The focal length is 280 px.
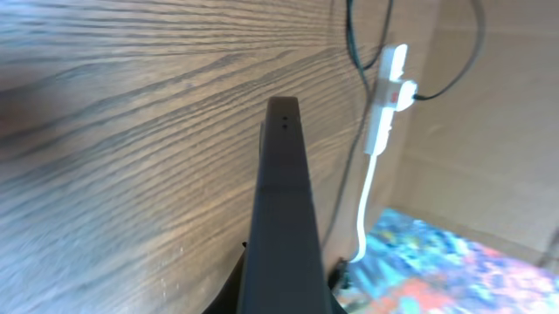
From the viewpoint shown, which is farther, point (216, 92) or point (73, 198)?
point (216, 92)

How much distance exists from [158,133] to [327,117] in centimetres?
24.6

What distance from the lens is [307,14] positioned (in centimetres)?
27.7

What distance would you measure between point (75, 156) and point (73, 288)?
83mm

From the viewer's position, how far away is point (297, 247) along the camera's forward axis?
6.4 cm

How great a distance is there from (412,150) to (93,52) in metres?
0.91

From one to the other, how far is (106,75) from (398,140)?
2.621 feet

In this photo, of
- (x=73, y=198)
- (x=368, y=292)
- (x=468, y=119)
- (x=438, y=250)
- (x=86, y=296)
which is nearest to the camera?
(x=73, y=198)

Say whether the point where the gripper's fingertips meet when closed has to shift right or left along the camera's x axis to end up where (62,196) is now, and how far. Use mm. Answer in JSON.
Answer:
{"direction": "left", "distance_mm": 114}

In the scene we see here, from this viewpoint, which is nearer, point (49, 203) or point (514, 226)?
point (49, 203)

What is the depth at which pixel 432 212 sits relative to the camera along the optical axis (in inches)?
36.32

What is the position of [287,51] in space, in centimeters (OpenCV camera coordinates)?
(0.7, -10.1, 26.9)

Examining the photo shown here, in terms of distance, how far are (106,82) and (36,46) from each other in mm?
32

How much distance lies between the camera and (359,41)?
393 millimetres

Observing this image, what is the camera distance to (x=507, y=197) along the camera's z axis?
0.78 meters

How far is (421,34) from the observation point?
660mm

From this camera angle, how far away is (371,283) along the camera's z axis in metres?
1.16

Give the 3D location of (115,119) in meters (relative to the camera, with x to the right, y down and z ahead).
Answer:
(-0.093, -0.021, 0.159)

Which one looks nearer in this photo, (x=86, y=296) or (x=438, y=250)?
(x=86, y=296)

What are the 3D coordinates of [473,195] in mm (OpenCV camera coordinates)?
(573, 113, 832)

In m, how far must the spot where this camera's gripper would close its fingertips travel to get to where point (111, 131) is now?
0.12

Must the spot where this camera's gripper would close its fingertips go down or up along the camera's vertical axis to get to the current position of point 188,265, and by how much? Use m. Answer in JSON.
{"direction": "down", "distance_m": 0.060}

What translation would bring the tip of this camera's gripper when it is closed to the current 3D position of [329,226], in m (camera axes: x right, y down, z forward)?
(0.093, 0.094, 0.431)

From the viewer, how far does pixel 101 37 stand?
0.14 metres

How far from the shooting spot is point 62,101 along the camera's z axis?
136mm

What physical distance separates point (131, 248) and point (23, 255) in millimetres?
59

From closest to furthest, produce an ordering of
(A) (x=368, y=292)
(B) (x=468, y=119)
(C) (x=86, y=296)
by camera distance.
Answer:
(C) (x=86, y=296) < (B) (x=468, y=119) < (A) (x=368, y=292)
